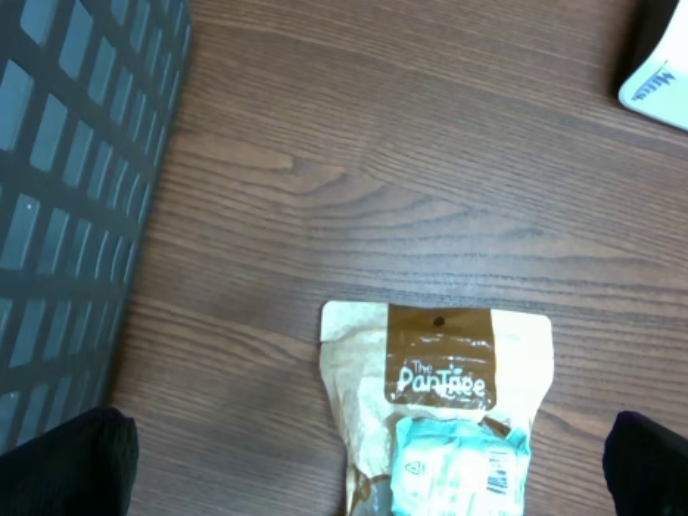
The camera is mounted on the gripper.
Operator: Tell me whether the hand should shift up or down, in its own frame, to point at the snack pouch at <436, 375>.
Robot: Go down.
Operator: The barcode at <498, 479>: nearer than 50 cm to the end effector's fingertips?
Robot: yes
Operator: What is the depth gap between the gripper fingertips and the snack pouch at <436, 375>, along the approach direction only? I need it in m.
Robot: The snack pouch at <436, 375> is 0.166 m ahead.
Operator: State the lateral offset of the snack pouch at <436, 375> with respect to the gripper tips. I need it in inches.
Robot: That's 1.9 in right.
